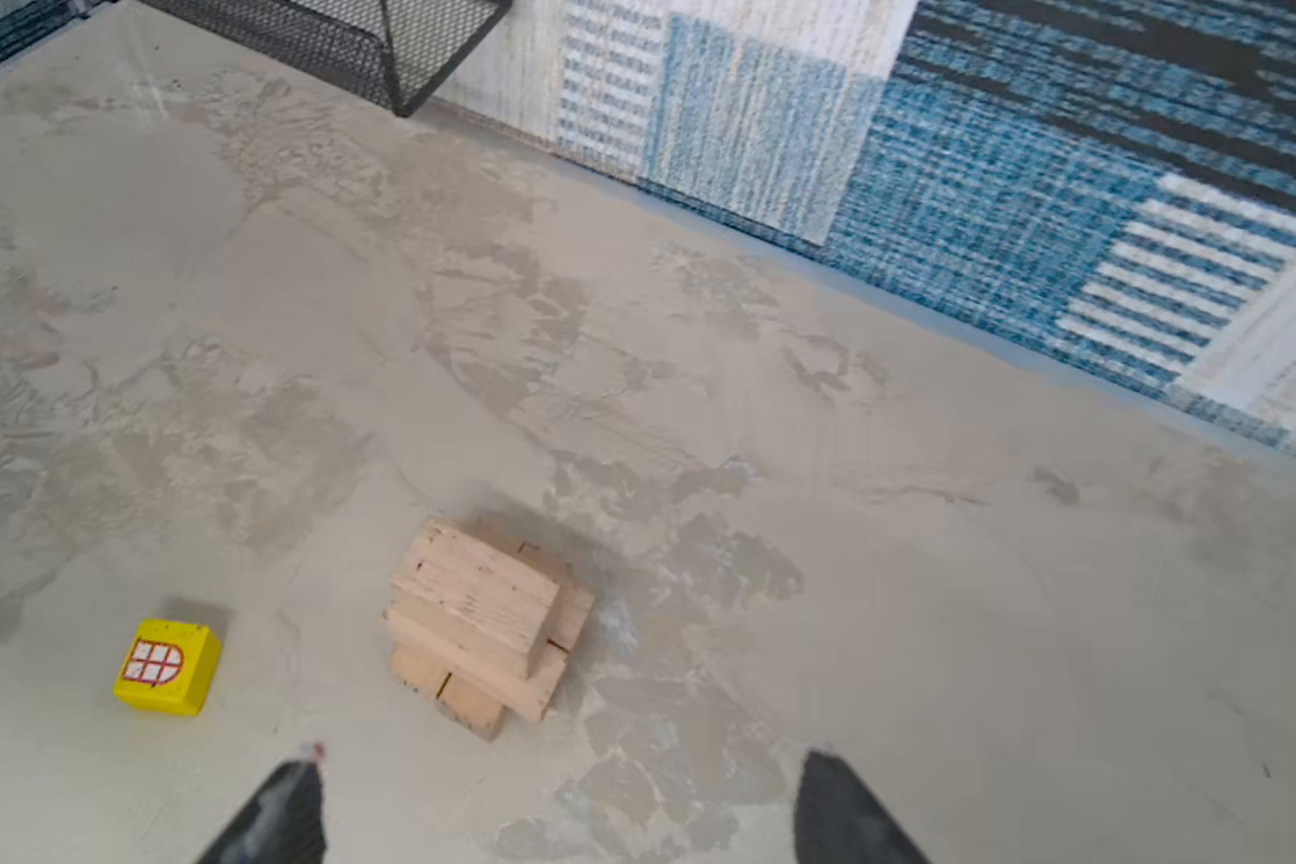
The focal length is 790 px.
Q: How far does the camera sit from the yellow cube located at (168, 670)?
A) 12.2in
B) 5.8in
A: A)
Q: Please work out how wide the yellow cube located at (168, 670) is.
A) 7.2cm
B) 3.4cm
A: B)
